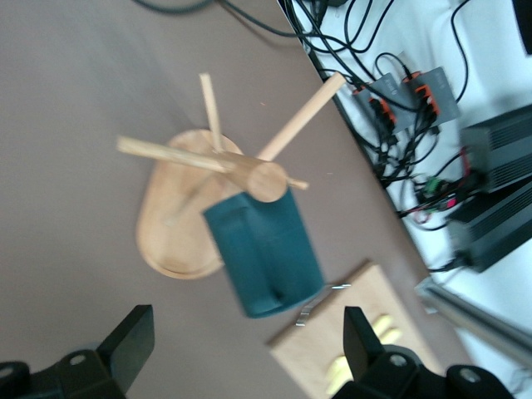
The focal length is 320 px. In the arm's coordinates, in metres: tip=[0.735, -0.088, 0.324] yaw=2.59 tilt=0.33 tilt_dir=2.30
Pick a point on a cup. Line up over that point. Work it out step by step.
Cup: pixel (263, 249)
Going straight down, the gripper lands at: (192, 210)
Gap right in the picture ~ 0.030 m
Gap up in the picture ~ 0.016 m (measured parallel to the ground, though from here the point appears below the landing spot)
Picture right, in the arm's axes = (cos(yaw), sin(yaw)) = (cos(2.59), sin(2.59)) = (-0.852, 0.524)
Picture up, in the arm's axes = (-sin(yaw), cos(yaw)) = (-0.524, -0.852)
Move = gap right * picture right + gap up * picture up = 0.030 * (-0.852, 0.524) + 0.016 * (-0.524, -0.852) = (-0.034, 0.002) m
Target = tip + move = (0.735, -0.088) + (-0.034, 0.002) = (0.701, -0.086) m
Distance to move = sqrt((-0.034)**2 + 0.002**2) = 0.034 m
Lined up before moving (within 0.02 m)? 0.034 >= 0.02, so no
